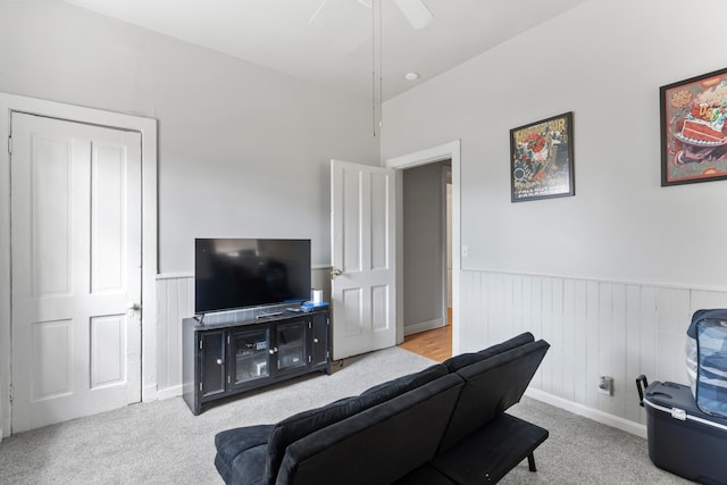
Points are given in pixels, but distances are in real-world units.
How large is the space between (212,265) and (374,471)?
7.17ft

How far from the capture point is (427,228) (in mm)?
5078

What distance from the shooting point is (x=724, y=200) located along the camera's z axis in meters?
1.95

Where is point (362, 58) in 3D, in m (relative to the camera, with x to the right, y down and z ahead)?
(-0.01, -1.78, 3.27)

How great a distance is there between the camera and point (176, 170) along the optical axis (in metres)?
2.93

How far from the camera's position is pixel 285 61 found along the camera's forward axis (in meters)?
3.34

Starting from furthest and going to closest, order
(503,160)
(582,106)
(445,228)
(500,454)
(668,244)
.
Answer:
(445,228)
(503,160)
(582,106)
(668,244)
(500,454)

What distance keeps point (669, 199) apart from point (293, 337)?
3.01 meters

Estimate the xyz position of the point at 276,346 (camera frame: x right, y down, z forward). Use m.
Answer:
(-0.77, 0.92, 2.97)

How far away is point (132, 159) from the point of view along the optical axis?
273cm

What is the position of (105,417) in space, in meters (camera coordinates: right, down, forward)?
(-1.94, 1.31, 2.53)

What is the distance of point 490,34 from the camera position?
9.51 feet

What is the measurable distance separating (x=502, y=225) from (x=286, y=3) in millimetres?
2500

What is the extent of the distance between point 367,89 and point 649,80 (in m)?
2.63

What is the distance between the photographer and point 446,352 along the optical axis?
396cm

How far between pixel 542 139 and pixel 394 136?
1.84 m

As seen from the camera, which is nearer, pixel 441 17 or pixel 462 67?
pixel 441 17

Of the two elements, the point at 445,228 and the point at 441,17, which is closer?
the point at 441,17

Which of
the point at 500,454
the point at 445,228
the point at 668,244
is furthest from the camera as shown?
the point at 445,228

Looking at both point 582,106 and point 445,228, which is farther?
point 445,228

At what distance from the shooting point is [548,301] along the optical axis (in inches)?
107

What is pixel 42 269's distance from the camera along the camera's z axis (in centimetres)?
241

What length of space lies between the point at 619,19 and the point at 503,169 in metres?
1.24
